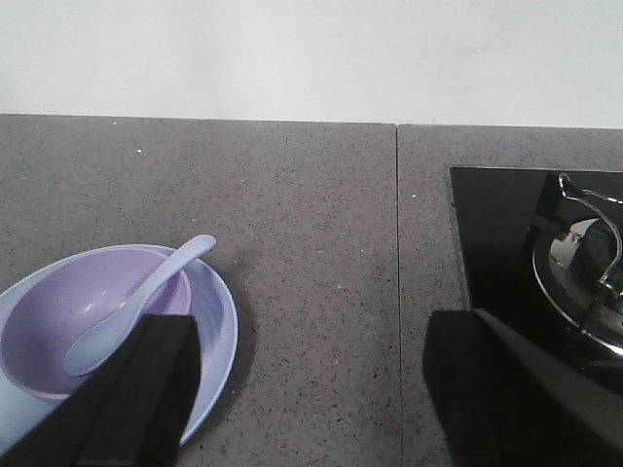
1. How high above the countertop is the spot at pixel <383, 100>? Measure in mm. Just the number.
32
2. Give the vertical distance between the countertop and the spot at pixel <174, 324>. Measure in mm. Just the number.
258
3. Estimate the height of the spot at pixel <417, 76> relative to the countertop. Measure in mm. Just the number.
67
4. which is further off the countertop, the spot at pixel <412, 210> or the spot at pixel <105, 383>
spot at pixel <105, 383>
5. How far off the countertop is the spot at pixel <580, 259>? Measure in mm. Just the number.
26
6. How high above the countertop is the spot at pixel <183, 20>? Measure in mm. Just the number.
136
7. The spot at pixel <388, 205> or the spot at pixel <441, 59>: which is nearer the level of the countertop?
spot at pixel <388, 205>
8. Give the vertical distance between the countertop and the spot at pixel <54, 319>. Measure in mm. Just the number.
28
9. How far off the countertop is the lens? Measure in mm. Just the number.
339
